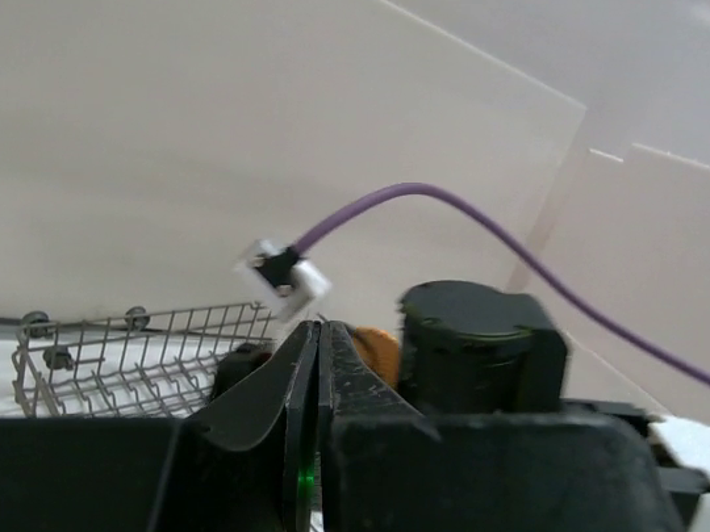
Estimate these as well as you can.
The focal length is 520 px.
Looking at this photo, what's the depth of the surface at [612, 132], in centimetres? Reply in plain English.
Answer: The range from the camera to the surface at [612, 132] is 106.6 centimetres.
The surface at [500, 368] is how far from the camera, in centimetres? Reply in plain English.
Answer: Measured from the camera, the surface at [500, 368] is 20.7 centimetres away.
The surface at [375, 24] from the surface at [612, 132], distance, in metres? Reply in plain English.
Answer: A string stretched from the surface at [375, 24] to the surface at [612, 132] would measure 0.604 metres.
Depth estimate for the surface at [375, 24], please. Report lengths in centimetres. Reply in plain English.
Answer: Relative to the camera, the surface at [375, 24] sits at a depth of 72.9 centimetres.
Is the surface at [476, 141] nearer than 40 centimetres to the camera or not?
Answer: No
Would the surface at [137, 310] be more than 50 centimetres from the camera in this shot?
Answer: Yes
